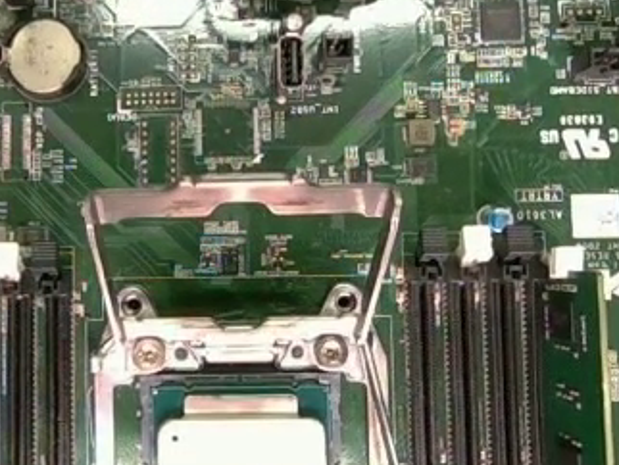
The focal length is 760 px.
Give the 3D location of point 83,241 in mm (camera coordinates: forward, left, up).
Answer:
(197, 60, -2)

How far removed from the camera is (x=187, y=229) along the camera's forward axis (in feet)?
0.655

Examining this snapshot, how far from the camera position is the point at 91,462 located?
0.195 meters

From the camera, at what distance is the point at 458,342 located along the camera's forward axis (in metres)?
0.204

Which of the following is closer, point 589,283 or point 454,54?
point 589,283

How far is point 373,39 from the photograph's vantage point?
20.8 cm

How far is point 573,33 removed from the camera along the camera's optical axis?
0.214m

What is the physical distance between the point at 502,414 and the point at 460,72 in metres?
0.090

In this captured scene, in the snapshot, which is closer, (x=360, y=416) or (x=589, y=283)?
(x=589, y=283)

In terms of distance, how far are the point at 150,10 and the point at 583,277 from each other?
127 mm

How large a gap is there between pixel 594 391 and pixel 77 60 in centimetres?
14.7

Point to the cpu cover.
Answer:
[243, 196]

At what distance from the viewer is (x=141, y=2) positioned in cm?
20.1

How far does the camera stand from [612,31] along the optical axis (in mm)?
215

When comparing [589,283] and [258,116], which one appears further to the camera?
[258,116]

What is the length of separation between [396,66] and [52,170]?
9.7cm

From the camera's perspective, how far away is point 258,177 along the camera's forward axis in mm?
198

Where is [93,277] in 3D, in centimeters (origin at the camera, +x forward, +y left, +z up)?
(19.7, 5.7, -1.2)
